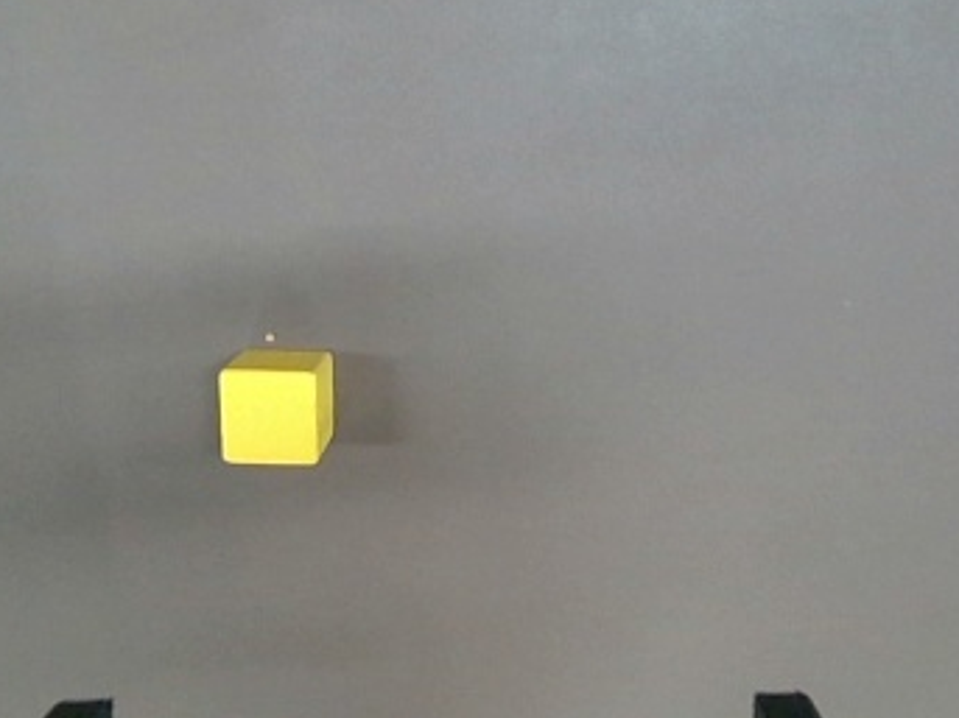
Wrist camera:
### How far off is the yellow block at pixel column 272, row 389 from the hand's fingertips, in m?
0.388 m.

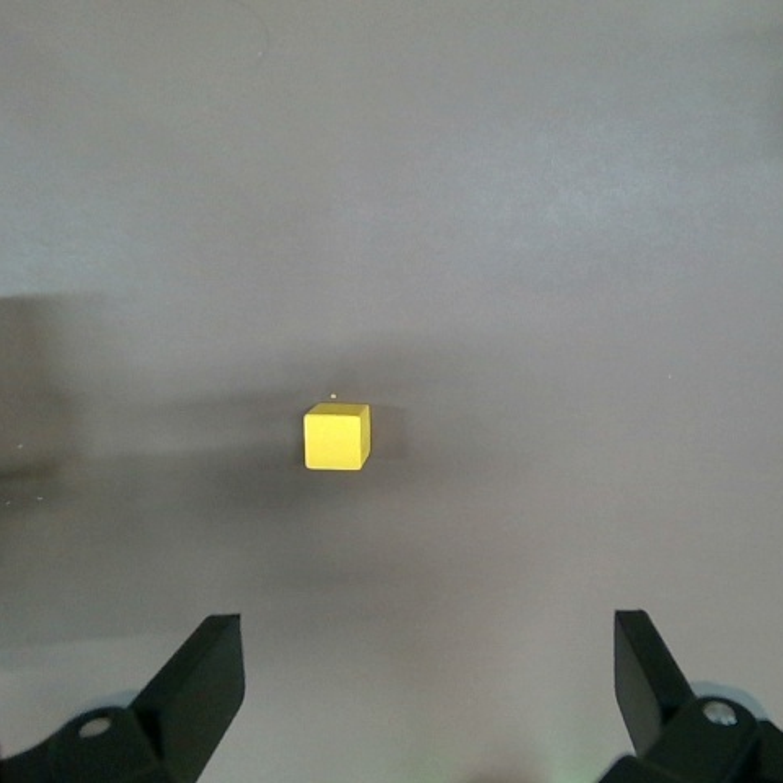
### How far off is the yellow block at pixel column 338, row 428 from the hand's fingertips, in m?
0.389 m.

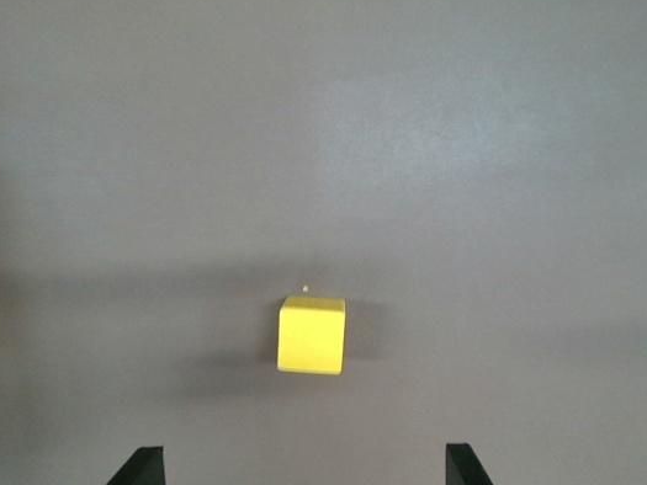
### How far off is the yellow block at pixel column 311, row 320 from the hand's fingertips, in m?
0.189 m.

